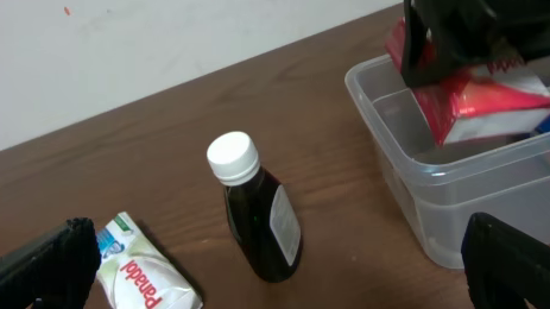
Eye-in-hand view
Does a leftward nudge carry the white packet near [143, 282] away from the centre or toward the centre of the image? away from the centre
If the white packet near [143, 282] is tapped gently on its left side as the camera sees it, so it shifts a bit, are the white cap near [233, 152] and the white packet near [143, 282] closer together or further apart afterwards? closer together
